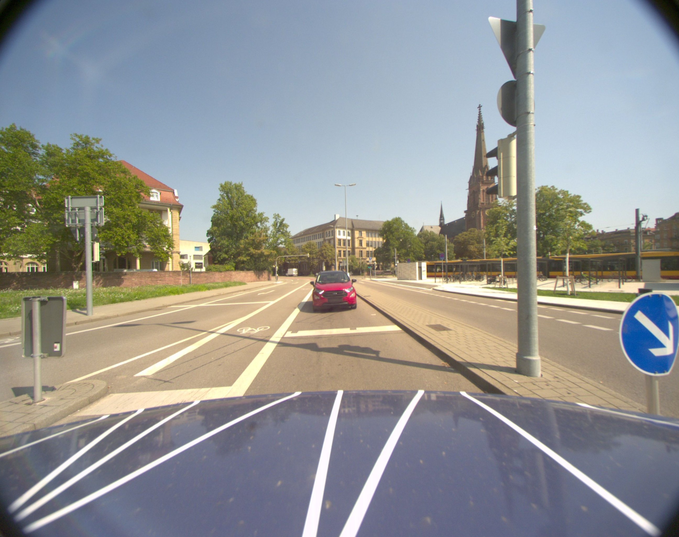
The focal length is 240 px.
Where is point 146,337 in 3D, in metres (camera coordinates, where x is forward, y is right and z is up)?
(7.02, -5.71, -1.95)

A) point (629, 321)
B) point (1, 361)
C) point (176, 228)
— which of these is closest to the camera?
point (1, 361)

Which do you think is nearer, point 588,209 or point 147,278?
point 147,278

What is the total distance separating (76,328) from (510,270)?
45.6 metres

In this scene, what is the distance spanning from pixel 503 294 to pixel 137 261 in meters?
51.9

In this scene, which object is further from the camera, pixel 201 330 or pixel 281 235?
pixel 281 235

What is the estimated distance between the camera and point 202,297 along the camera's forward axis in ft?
60.8

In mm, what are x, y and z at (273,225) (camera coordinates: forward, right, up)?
(54805, -15507, 10589)

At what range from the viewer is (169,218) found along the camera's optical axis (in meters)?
43.7

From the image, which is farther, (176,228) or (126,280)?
(176,228)

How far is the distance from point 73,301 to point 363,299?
1573 centimetres

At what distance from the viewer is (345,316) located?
28.8ft

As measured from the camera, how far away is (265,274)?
53.4 m

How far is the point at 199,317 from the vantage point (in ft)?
33.6

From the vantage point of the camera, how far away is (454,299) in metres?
12.9

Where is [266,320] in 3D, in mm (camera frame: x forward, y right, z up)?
(8891, -2784, -1823)

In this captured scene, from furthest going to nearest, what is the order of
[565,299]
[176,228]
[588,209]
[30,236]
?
1. [588,209]
2. [176,228]
3. [30,236]
4. [565,299]

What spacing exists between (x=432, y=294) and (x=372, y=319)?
9421 millimetres

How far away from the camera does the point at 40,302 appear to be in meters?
12.1

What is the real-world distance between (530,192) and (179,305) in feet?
56.3

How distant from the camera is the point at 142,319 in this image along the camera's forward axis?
1028cm

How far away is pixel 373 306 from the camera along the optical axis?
10129 mm

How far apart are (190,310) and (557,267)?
4251 cm
